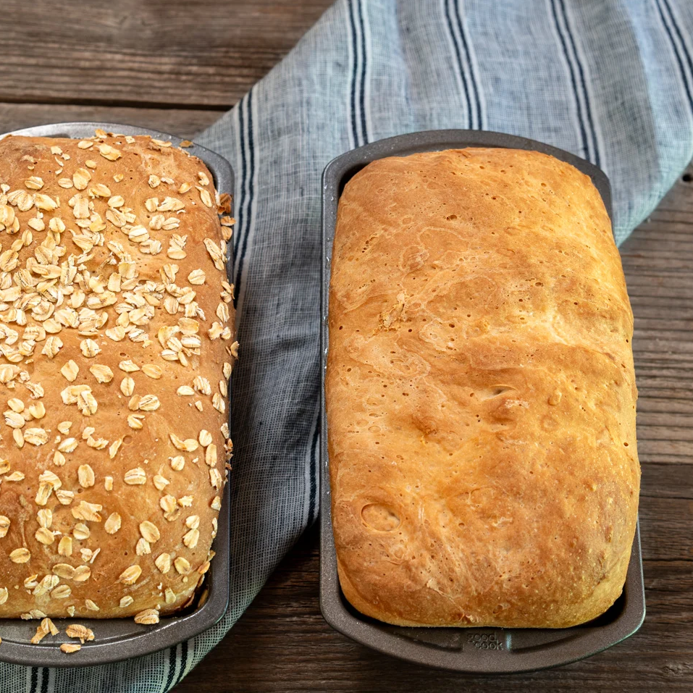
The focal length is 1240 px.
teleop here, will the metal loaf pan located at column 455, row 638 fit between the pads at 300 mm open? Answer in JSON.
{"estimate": true}
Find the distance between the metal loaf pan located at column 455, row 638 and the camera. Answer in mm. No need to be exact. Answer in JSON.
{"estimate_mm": 531}
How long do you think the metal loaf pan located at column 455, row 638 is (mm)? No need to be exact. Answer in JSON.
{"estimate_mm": 232}
